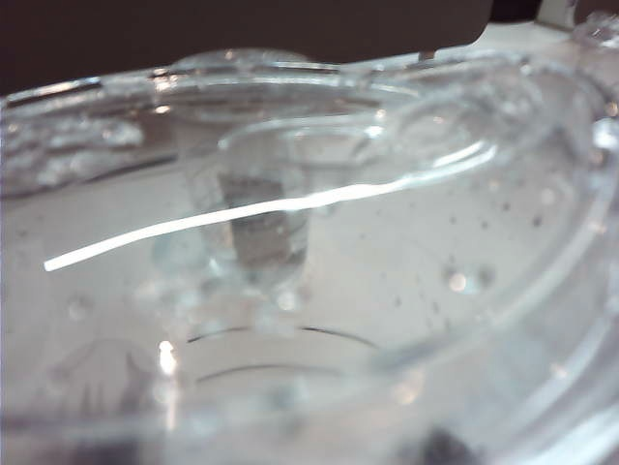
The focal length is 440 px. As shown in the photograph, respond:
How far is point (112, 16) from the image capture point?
0.440 meters

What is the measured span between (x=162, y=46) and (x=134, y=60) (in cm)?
3.3

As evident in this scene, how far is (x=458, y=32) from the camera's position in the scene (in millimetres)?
657

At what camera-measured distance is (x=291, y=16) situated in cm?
52.5

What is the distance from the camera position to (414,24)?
0.612m

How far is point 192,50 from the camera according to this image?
1.630 ft

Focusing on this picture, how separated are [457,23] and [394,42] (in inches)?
4.41

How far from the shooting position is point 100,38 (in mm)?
446

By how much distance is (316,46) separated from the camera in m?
0.563

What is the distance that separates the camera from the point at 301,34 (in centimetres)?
54.3

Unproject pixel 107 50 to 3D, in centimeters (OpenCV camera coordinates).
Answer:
(-21.7, -18.9, 45.6)

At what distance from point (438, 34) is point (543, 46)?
0.854ft

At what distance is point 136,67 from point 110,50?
0.029 metres

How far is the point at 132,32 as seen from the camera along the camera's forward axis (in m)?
0.457

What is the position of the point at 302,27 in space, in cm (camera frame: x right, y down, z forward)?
(-1.9, -25.1, 53.8)

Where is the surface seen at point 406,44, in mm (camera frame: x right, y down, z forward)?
(126, -268, 625)

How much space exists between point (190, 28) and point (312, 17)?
15.0cm
